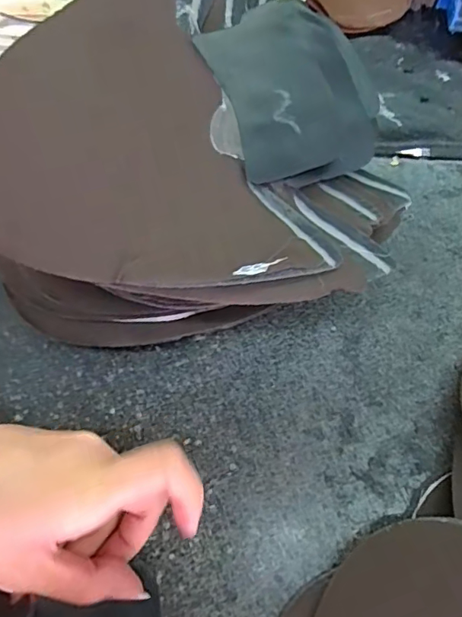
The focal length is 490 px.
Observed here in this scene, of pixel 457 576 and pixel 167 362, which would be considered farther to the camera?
pixel 167 362

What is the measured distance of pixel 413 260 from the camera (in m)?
0.328

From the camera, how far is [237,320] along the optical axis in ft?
0.910

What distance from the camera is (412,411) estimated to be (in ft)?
0.959

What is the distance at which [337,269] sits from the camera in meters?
0.229

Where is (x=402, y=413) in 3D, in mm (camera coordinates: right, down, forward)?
(103, 63, 292)

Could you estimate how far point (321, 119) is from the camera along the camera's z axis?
0.249 m

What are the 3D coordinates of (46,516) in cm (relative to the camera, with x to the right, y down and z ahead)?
(-7.4, 8.4, 20.8)

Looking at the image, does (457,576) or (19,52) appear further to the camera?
(19,52)

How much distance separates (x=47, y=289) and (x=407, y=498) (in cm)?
23.0

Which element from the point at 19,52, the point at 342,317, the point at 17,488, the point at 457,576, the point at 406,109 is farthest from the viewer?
the point at 406,109

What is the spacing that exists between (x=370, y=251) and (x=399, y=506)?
0.476 feet

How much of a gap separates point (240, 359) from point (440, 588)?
0.154 meters

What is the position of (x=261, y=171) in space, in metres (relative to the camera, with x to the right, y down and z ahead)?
(0.016, -0.069, 0.242)

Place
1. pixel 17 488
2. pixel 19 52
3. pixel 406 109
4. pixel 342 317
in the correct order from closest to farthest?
pixel 17 488
pixel 19 52
pixel 342 317
pixel 406 109

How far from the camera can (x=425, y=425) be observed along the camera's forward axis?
0.290 metres

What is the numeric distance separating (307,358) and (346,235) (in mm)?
93

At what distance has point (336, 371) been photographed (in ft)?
0.985

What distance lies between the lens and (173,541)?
0.266 meters

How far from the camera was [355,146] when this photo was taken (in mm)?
256

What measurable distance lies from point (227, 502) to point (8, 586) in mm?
107

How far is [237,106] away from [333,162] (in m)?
0.058
